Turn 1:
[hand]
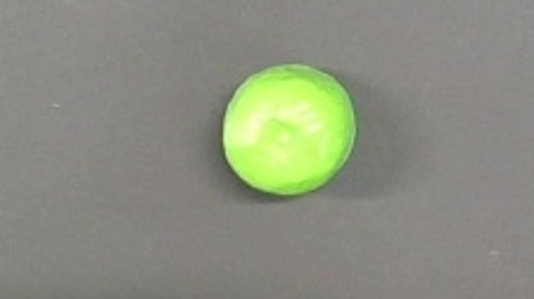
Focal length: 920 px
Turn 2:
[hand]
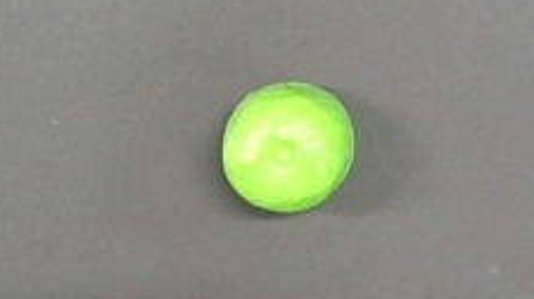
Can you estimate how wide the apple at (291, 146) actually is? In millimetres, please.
76 mm
